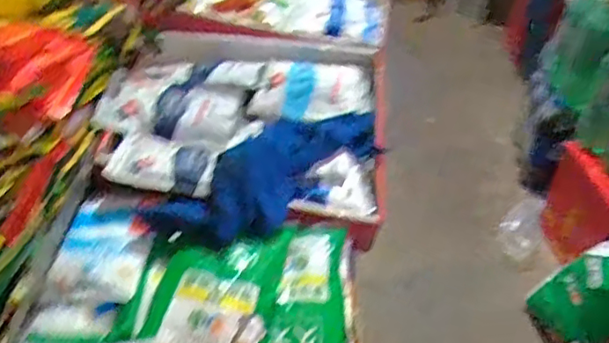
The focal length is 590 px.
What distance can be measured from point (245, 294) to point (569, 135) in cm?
141.1

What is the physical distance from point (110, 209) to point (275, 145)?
8.75 inches

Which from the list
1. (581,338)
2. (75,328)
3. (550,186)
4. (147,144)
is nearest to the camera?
(75,328)

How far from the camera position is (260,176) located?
2.372 feet

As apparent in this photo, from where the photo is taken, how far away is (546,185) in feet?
5.639

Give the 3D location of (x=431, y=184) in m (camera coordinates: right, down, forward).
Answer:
(0.435, 0.044, 2.026)

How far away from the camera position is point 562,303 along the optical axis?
4.395ft

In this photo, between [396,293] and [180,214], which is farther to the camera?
[396,293]

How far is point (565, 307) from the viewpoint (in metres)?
1.330

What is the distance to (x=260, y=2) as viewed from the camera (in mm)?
1118

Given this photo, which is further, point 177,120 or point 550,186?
point 550,186

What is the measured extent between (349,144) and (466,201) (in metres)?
1.300

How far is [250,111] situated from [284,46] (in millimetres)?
120

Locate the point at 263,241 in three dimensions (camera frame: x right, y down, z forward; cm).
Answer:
(-4.8, 8.3, 70.1)

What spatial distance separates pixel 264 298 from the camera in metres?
0.650

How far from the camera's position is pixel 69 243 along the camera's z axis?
2.243 ft

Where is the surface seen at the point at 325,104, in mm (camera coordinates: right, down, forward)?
(30, -97, 850)

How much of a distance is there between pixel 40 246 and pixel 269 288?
24.6 centimetres

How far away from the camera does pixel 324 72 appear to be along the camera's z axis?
34.06 inches

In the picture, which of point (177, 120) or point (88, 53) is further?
point (177, 120)

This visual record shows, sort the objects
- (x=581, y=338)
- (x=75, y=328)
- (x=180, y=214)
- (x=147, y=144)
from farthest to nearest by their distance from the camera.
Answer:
1. (x=581, y=338)
2. (x=147, y=144)
3. (x=180, y=214)
4. (x=75, y=328)

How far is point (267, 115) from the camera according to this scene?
34.03 inches

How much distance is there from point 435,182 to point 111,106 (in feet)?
4.762
